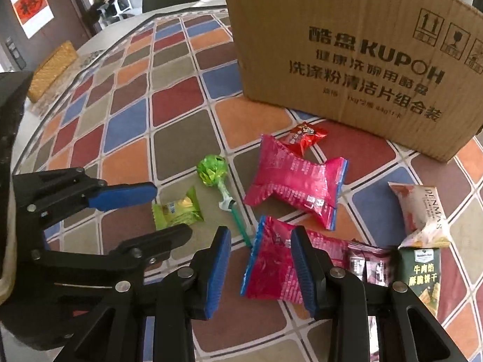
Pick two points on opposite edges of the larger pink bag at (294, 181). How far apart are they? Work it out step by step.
Real size ≈ 6.6 cm
Edge pixels: (257, 170), (339, 195)
Size in the image = √((339 - 257)² + (195 - 170)²) = 86 px
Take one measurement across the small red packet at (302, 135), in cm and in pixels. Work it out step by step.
Real size ≈ 2.2 cm
Edge pixels: (295, 127), (311, 146)
Size in the image = √((311 - 295)² + (146 - 127)²) = 25 px
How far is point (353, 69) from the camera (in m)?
0.14
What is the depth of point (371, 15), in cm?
9.3
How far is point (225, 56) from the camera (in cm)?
28.3
